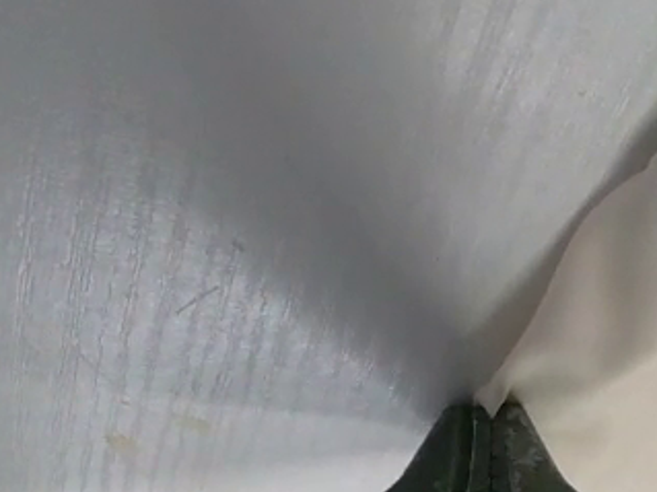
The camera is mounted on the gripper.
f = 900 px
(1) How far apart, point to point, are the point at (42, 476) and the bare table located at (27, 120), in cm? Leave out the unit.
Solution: 6.4
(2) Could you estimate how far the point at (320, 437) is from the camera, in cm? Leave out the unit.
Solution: 14.8
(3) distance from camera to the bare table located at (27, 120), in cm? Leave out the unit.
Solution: 10.8
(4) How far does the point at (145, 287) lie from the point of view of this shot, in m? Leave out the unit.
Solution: 0.124
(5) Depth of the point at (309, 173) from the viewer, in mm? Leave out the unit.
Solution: 116
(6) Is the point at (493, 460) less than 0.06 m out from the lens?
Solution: nope
